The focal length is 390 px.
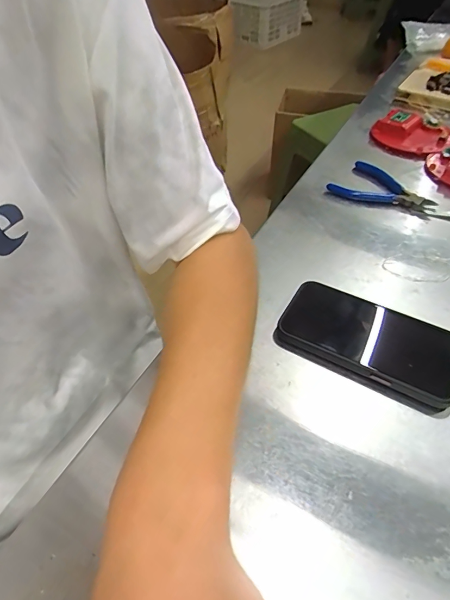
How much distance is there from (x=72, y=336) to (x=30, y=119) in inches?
7.38

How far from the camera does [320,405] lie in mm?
314

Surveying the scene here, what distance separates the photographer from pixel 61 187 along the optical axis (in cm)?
25.4

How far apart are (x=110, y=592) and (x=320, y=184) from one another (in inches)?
18.76

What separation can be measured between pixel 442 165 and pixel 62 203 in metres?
0.482

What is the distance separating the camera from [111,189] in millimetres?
255

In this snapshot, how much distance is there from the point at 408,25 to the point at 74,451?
111.1cm

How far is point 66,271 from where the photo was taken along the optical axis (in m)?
0.282

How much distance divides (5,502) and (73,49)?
1.058 feet

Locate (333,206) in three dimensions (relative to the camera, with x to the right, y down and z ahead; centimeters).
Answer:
(13.7, -11.8, 49.8)

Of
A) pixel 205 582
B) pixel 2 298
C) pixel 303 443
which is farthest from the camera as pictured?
pixel 303 443

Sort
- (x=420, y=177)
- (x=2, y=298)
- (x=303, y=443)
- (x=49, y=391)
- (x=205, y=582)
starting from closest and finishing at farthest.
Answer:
(x=205, y=582) → (x=2, y=298) → (x=303, y=443) → (x=49, y=391) → (x=420, y=177)

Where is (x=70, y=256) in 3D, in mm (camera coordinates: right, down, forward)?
(-108, -31, 276)

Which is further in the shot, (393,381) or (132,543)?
(393,381)

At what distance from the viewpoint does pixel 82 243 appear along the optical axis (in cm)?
30.5

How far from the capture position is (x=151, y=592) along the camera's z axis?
0.154 m

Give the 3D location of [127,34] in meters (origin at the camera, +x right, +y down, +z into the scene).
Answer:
(-0.051, -0.140, 0.206)

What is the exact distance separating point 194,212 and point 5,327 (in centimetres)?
15.1

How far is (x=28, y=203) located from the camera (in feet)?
0.703

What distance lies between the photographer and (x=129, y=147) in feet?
0.783

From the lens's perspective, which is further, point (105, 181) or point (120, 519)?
point (105, 181)

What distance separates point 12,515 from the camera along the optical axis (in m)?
0.311

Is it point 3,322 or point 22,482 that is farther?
point 22,482
